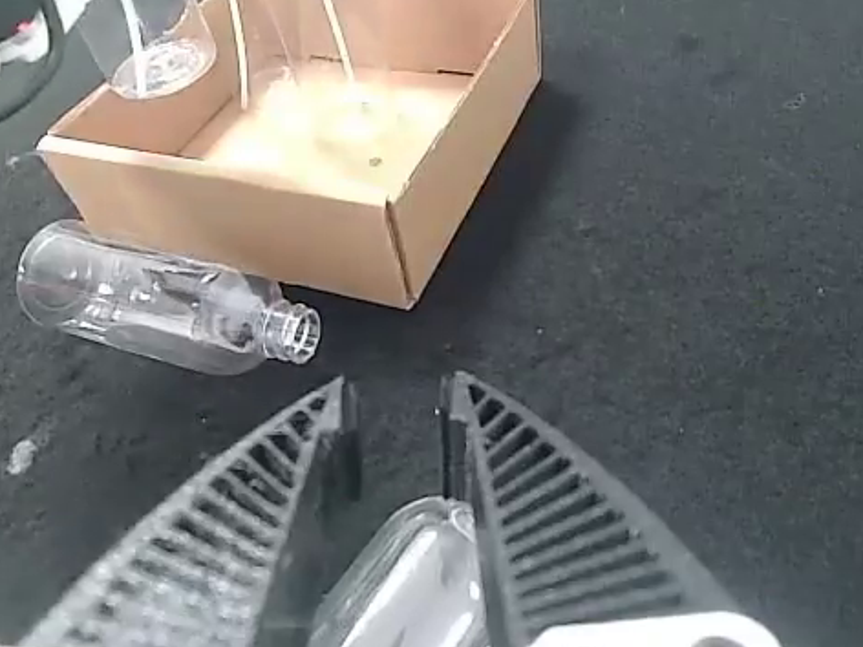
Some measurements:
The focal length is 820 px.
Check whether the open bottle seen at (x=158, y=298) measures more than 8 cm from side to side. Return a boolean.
false
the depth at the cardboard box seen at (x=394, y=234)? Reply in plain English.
Estimated at 26 cm.
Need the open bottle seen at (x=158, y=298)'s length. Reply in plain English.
It's about 11 cm long.
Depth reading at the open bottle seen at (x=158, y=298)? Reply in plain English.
About 27 cm.
